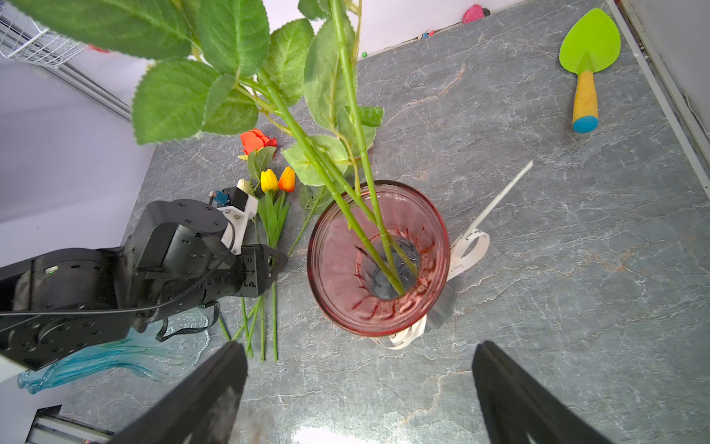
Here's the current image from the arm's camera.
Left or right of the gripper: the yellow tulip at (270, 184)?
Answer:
Left, I think.
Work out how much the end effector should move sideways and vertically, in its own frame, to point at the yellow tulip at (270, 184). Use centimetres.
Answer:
Shift 17.1 cm left and 7.4 cm down.
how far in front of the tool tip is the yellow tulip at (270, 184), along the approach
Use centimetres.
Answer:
39.0 cm more.
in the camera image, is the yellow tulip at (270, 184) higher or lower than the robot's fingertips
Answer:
The yellow tulip at (270, 184) is higher in the camera image.
